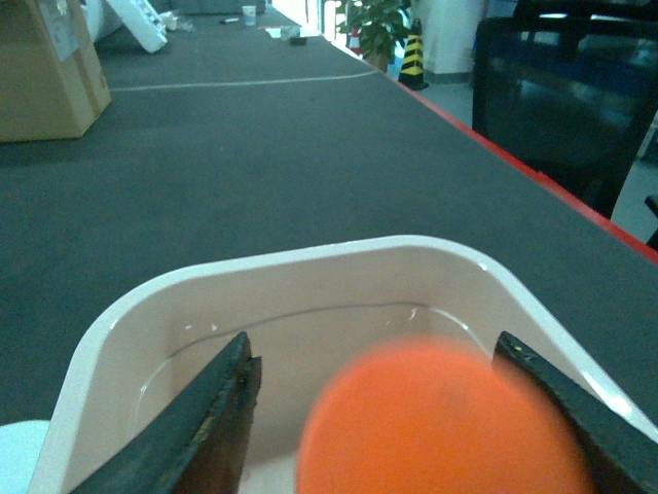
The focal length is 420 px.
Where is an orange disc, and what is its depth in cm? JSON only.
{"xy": [418, 416], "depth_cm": 7.0}
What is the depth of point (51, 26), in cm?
73.7
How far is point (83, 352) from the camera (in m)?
0.193
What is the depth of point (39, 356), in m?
0.378
